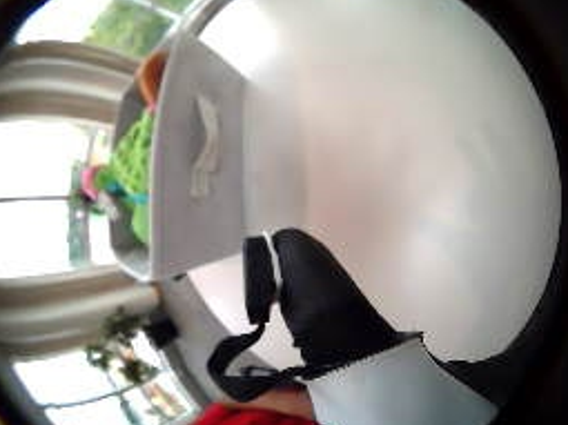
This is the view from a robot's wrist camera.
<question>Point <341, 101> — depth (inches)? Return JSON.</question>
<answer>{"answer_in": 7.9}</answer>
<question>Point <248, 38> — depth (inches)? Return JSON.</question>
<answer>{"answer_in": 9.9}</answer>
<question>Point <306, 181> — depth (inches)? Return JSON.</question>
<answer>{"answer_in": 9.1}</answer>
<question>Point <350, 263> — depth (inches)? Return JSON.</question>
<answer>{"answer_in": 8.4}</answer>
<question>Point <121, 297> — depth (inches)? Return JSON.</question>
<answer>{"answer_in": 57.2}</answer>
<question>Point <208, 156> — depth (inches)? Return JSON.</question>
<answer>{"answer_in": 7.3}</answer>
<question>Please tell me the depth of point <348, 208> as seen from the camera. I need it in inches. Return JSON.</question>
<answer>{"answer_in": 8.3}</answer>
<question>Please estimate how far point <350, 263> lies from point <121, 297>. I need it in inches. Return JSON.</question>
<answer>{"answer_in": 104.7}</answer>
